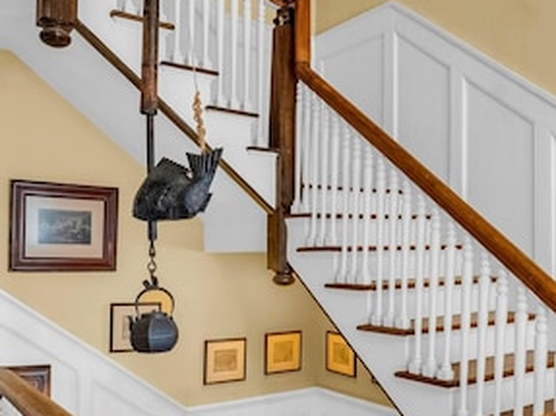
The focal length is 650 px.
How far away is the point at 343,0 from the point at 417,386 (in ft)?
10.9

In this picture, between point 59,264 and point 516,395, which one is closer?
point 516,395

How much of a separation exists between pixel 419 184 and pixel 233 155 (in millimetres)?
1043

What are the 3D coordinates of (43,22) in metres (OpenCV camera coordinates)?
(-1.07, -0.84, 3.18)

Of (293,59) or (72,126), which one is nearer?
(293,59)

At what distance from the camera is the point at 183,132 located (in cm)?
353

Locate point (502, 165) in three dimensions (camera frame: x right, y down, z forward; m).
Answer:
(1.25, -0.23, 3.61)

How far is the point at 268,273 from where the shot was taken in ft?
16.8

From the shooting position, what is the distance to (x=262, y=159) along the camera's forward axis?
3.48m

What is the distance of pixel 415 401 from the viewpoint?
8.49 feet

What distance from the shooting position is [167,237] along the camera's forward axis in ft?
15.2

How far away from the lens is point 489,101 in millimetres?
3732

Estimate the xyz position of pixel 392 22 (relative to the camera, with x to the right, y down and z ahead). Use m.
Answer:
(0.77, -1.22, 4.46)

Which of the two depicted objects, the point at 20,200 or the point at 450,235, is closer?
the point at 450,235

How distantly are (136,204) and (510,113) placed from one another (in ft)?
7.31

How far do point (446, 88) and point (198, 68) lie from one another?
5.01 feet

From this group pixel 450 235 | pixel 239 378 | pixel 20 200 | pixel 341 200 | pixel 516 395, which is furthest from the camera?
pixel 239 378

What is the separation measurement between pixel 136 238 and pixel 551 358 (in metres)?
2.76

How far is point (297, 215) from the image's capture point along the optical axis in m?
3.40

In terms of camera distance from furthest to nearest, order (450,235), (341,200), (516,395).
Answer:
(341,200), (450,235), (516,395)

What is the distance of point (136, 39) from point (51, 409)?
2066mm

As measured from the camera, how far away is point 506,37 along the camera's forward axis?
145 inches

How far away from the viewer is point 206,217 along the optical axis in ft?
15.1
